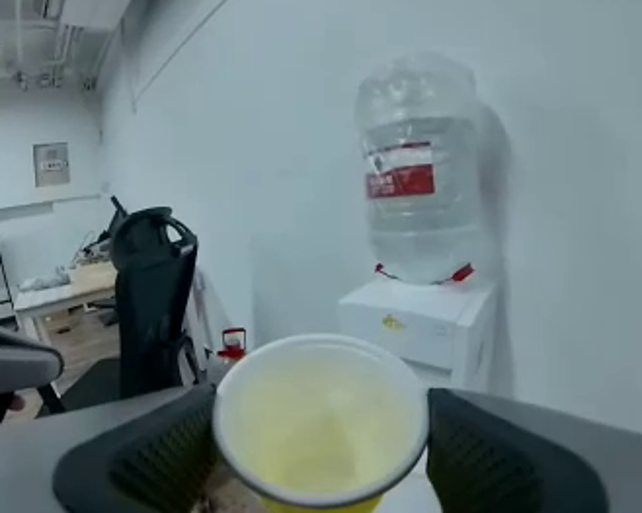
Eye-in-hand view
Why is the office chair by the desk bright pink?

It isn't pink; it's black.

camera to the spot at pixel (256, 145) distance pls
I need it in centimeters.

Roughly 113.0 centimetres.

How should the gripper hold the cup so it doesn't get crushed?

Gently, with light, even pressure on its sides.

How far is the dispenser at (441, 324) from where the picture was taken in centimeters?

The depth is 49.3 centimetres.

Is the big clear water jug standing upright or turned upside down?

Upside down, on top of the dispenser.

Give the depth of the yellow paper cup at (321, 449) relative to the camera. I need it in centimeters.

Maybe 10.5 centimetres.

Work out how far the spot at pixel (59, 281) is from the camera's viewpoint. I need it in centimeters.

Somewhere near 135.5 centimetres.

